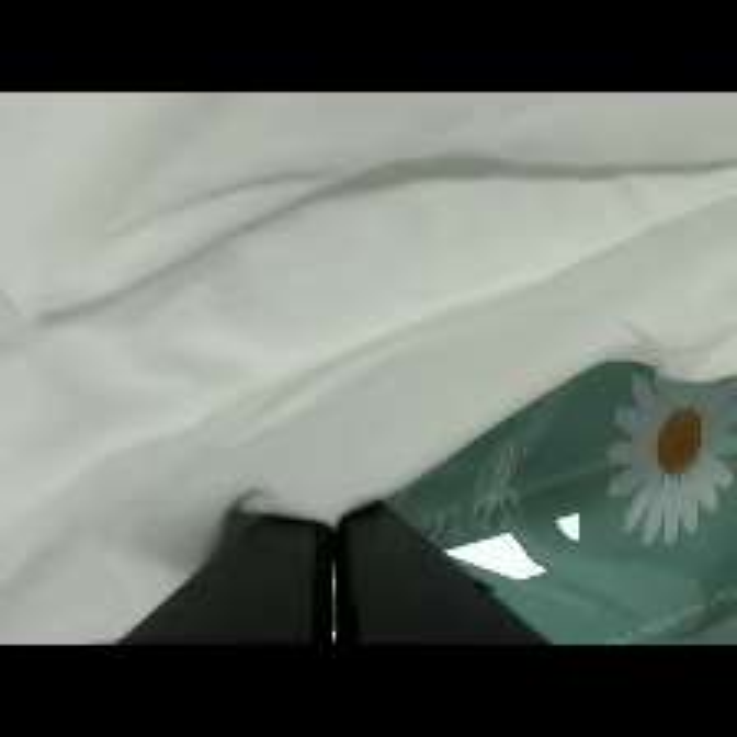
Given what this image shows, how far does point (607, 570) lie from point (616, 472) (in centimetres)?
6.1

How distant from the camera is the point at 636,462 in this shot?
0.453 meters

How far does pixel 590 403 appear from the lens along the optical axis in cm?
42.5

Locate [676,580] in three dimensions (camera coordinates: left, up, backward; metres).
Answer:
(-0.208, -0.125, -0.495)

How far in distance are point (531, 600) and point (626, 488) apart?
8.6 centimetres

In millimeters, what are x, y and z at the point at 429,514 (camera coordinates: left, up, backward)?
(-42, -66, -388)

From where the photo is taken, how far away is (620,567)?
46.4 centimetres

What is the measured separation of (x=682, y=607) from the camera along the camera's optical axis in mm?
504

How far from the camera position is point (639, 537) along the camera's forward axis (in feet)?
1.537

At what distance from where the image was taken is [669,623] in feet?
1.639

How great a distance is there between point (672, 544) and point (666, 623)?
5.3 cm

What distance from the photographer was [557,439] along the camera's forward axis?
419 mm

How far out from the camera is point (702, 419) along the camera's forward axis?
0.471 m

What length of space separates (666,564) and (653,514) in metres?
0.040

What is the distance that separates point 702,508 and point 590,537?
0.095 m

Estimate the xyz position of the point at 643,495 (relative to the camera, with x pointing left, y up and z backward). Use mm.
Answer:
(-175, -67, -462)

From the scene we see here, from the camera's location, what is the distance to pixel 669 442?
462 millimetres

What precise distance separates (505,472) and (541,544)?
54 mm
